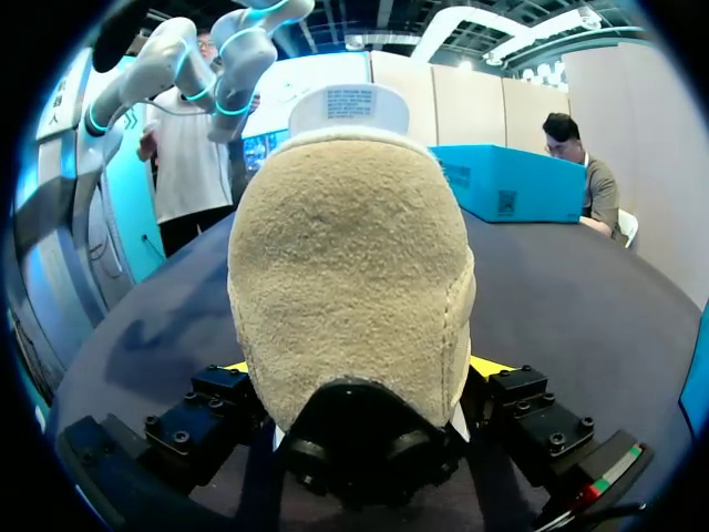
Do you think the point at [521, 119] or the point at [515, 263] is closer to the camera?
Answer:
the point at [515, 263]
Camera distance of the point at [536, 171] in inches?
Answer:
12.9 inches
Give an estimate of the distance between the point at [300, 335] and the point at [515, 263]. (in inches)
Answer:
10.5 inches
what depth is the point at [194, 272] at
(in inches)
Answer:
11.1 inches
Can you measure the point at [432, 140] to the point at [521, 119] in inches?
Answer:
43.5 inches
How far is the point at [300, 335] from me, looking through this camera in inches?
Answer:
2.1 inches
The point at [520, 305] is how far from the camera in inches?
Answer:
6.8 inches
